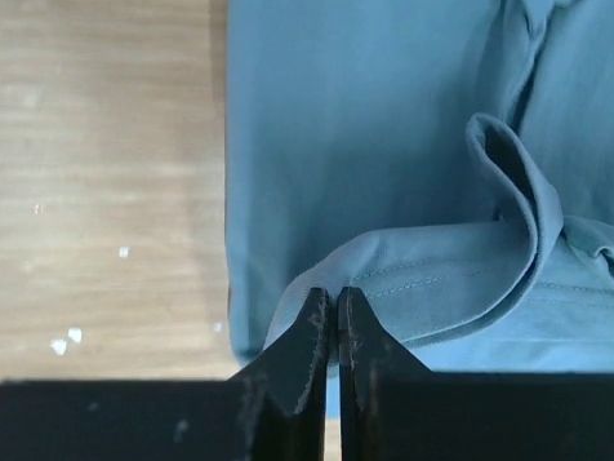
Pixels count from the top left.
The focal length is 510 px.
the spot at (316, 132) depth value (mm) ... 211
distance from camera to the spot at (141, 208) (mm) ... 223
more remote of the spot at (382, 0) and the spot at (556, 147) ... spot at (556, 147)
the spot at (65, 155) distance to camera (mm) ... 208
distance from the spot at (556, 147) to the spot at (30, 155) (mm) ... 228
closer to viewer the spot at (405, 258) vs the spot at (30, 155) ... spot at (405, 258)
